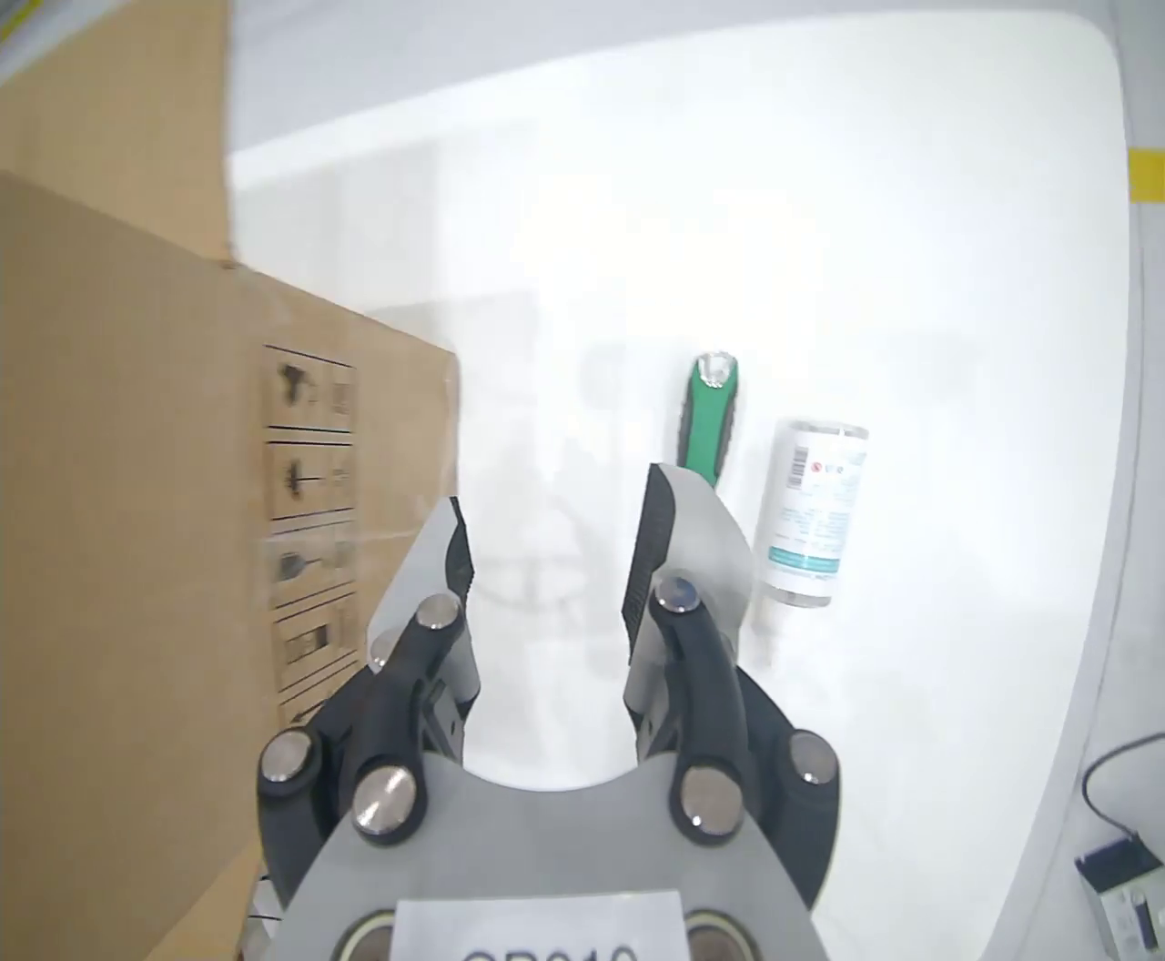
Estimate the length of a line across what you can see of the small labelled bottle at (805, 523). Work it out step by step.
Real size ≈ 9.5 cm
Edge pixels: (789, 605), (825, 422)
Apparent size = √((825 - 789)² + (605 - 422)²) = 187 px
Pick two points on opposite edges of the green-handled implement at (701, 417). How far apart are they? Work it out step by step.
Real size ≈ 2.6 cm
Edge pixels: (683, 415), (731, 422)
Apparent size = √((731 - 683)² + (422 - 415)²) = 49 px
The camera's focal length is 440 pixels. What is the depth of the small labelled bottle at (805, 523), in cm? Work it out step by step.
Depth = focal length × real size / apparent size = 440 × 9.5 / 187 = 22.4 cm
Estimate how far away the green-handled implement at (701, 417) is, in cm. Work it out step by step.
Depth = focal length × real size / apparent size = 440 × 2.6 / 49 = 23.3 cm
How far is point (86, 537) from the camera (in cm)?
11.7
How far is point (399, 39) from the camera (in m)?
0.294
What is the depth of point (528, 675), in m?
0.321
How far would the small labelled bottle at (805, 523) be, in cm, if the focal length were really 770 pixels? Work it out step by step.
Depth = focal length × real size / apparent size = 770 × 9.5 / 187 = 39.1 cm
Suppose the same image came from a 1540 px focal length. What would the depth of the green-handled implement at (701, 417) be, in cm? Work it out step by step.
Depth = focal length × real size / apparent size = 1540 × 2.6 / 49 = 81.7 cm
